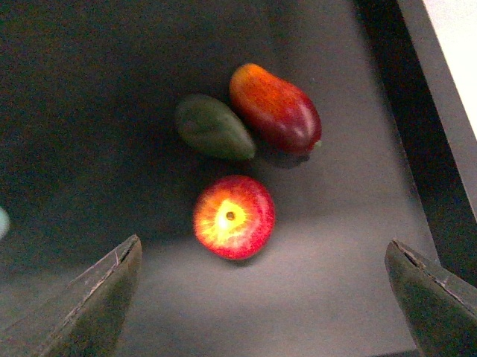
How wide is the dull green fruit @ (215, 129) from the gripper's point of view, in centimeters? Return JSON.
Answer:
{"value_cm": 5.5}
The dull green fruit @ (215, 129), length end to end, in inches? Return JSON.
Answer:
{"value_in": 3.9}
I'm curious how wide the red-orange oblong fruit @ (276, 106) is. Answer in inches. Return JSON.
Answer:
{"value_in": 2.5}
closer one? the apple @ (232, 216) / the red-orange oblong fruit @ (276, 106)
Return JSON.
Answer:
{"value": "apple"}
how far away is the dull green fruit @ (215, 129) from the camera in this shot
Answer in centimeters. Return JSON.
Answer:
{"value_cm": 30.1}
